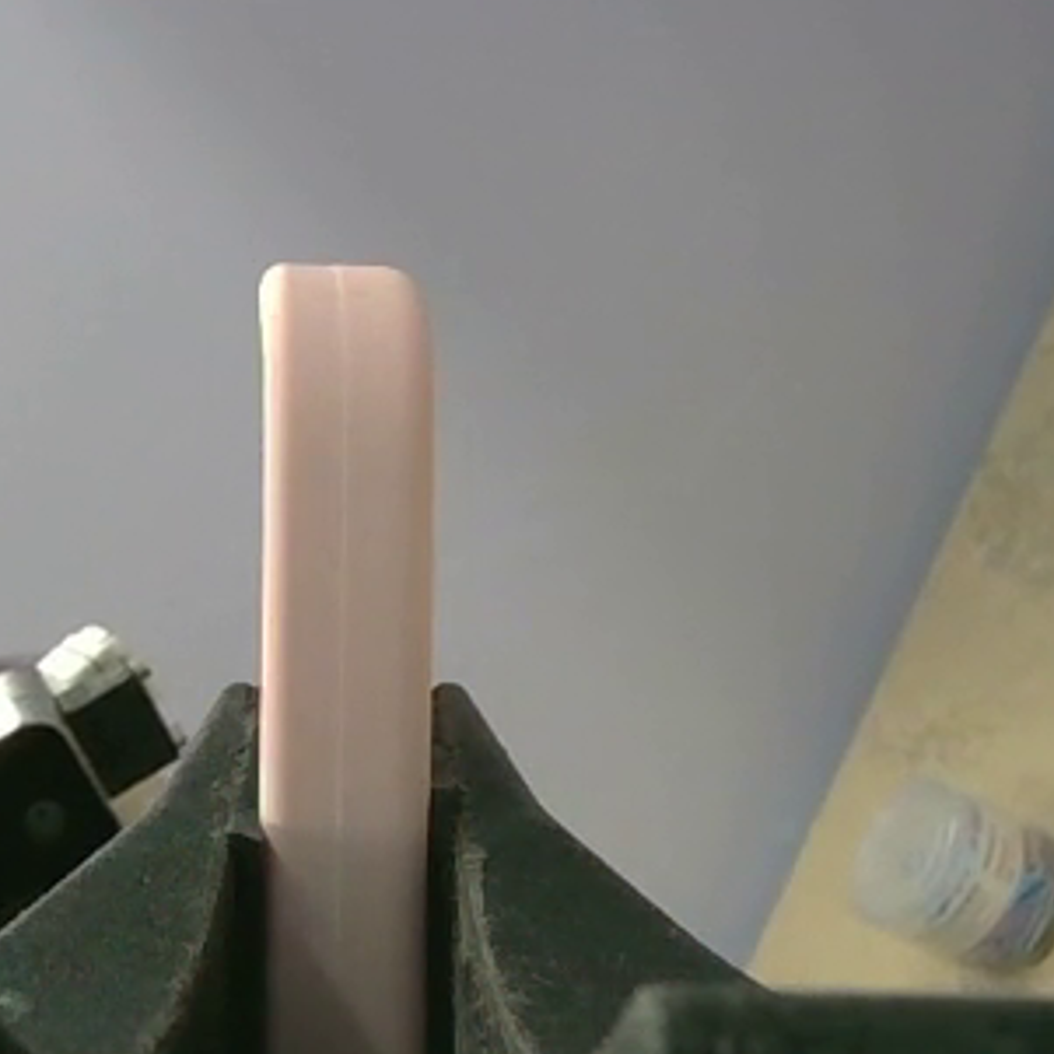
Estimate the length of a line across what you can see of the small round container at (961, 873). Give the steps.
Actual span ≈ 5.1 cm
Edge pixels: (932, 947), (994, 817)
Span in pixels = √((994 − 932)² + (947 − 817)²) = 144 px
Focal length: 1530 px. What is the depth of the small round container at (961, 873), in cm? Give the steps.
Depth = focal length × actual span / span in pixels = 1530 × 5.1 / 144 = 54.2 cm
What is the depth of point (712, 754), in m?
0.78
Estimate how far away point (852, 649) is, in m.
0.79
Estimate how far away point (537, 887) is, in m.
0.09
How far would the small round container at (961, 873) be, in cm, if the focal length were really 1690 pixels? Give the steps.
Depth = focal length × actual span / span in pixels = 1690 × 5.1 / 144 = 59.9 cm
